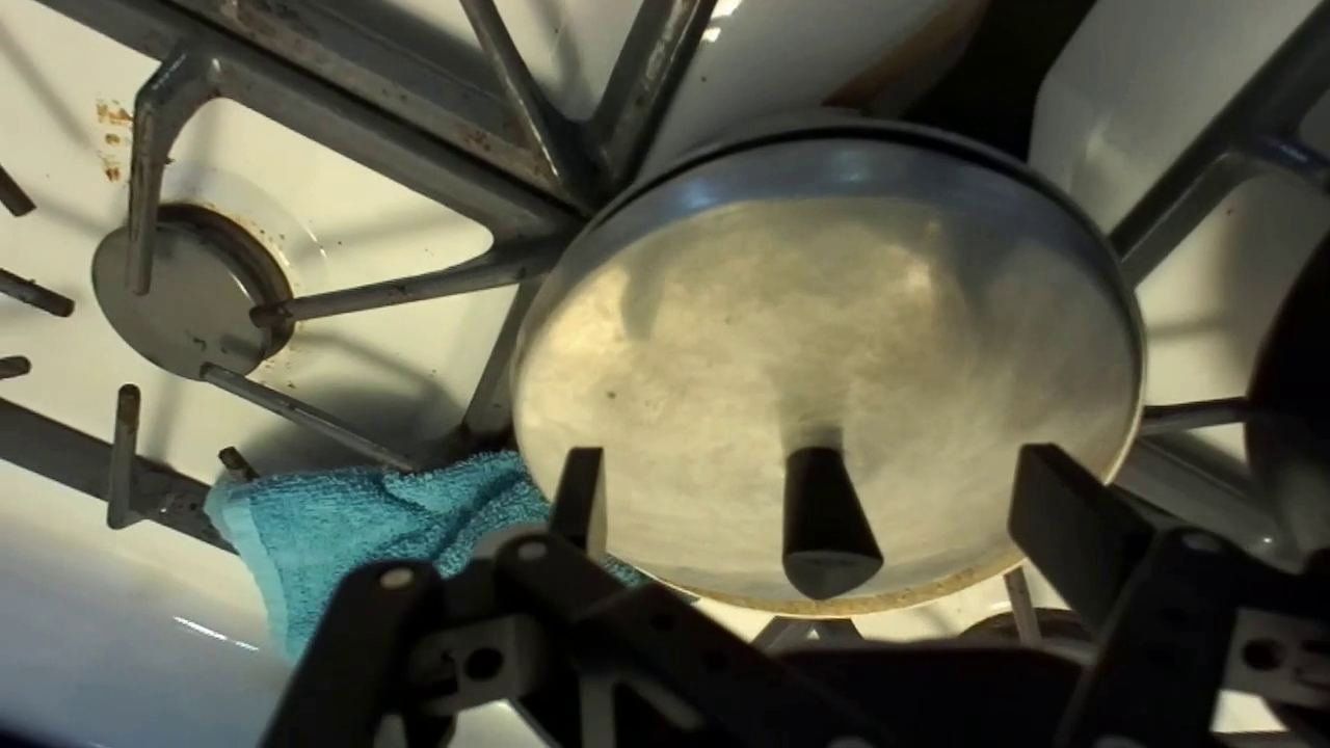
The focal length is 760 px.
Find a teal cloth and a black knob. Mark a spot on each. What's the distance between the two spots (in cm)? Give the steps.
Teal cloth: at (312, 523), depth ≈ 28.1 cm
Black knob: at (833, 557), depth ≈ 15.8 cm
Difference in the image plane ≈ 16.7 cm
Depth difference = 28.1 - 15.8 = 12.3 cm
Total distance = √(difference in the image plane² + depth difference²) = √(16.7² + 12.3²) = 20.7 cm
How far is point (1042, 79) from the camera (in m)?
0.16
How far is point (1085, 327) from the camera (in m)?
0.16
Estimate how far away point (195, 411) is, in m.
0.33
